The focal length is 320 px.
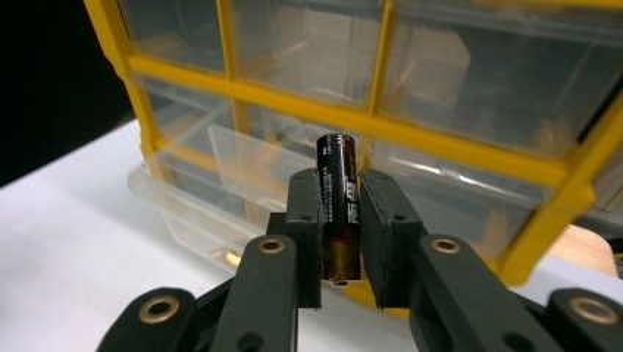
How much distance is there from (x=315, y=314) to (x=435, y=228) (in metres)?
0.159

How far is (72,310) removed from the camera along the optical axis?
332 mm

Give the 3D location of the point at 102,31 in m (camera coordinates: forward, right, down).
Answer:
(0.288, -0.190, -0.131)

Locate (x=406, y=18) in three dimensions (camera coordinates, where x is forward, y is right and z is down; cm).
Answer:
(17.9, 5.4, -8.9)

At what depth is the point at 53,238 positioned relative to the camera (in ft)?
1.323

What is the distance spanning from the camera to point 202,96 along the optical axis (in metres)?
0.281

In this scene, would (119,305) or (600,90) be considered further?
(119,305)

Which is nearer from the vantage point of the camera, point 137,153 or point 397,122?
point 397,122

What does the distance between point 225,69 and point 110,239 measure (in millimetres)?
287

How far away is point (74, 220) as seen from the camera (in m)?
0.426

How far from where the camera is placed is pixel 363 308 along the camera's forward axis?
0.336 m

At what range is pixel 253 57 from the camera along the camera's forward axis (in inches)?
9.65

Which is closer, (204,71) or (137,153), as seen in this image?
(204,71)

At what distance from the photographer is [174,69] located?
0.284 m

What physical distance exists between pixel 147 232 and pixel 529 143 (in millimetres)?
419

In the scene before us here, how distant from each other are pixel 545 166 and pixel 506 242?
7.2 cm

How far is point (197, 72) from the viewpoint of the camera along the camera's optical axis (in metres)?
0.277
